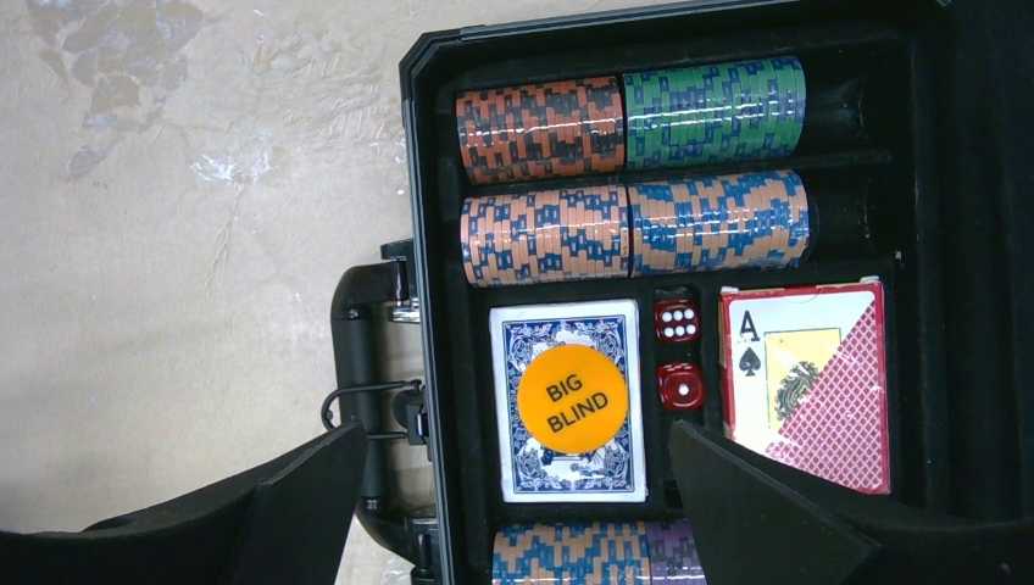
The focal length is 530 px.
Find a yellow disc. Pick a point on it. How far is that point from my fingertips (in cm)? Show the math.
Where the fingertips would meet: at (517, 429), depth ≈ 14.6 cm
Yellow disc: at (572, 393), depth ≈ 23.4 cm
Forward = object depth − fingertip depth = 23.4 − 14.6 = 8.8 cm
Right of the fingertips ≈ 2.3 cm
Down from the fingertips ≈ 0.5 cm
Total distance = √(forward² + right² + down²) = √(8.8² + 2.3² + 0.5²) = 9.1 cm
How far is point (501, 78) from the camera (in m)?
0.218
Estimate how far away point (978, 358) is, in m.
0.190
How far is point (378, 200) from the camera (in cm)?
27.0
